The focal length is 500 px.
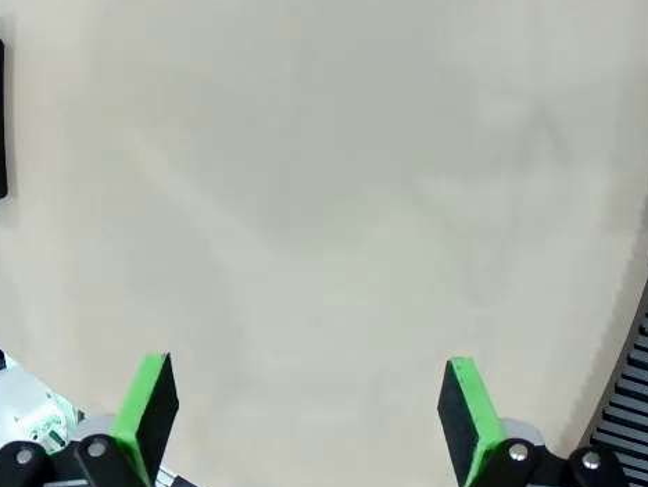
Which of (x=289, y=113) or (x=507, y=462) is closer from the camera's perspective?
(x=507, y=462)

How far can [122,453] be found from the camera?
8.8 cm

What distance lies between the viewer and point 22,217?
0.44 m

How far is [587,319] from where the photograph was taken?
22.4 centimetres

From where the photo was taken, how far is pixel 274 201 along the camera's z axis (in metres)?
0.29

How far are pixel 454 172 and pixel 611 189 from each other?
79 mm

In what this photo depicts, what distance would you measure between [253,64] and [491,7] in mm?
140

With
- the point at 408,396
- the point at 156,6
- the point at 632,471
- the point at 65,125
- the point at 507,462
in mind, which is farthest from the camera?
the point at 65,125

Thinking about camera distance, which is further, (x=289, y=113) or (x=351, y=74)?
(x=289, y=113)

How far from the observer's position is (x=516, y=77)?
0.21m

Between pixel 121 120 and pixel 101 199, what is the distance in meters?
0.07

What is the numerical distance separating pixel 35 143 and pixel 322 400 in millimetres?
342

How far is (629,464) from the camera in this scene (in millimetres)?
207

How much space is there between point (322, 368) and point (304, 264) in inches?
2.67

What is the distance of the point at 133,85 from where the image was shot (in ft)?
1.07

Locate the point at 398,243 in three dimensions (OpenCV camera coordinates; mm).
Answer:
(40, 0, 262)

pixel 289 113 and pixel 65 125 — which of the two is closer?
pixel 289 113

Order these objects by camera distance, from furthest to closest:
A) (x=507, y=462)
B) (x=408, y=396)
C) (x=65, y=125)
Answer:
(x=65, y=125) → (x=408, y=396) → (x=507, y=462)

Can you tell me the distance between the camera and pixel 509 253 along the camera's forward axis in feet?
0.77

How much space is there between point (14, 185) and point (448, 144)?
1.397ft

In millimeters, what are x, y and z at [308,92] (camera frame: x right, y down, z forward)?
(-8, -83, 266)

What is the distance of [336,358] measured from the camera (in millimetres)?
298

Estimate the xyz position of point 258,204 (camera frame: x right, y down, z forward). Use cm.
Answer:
(-3.9, -2.4, 29.9)
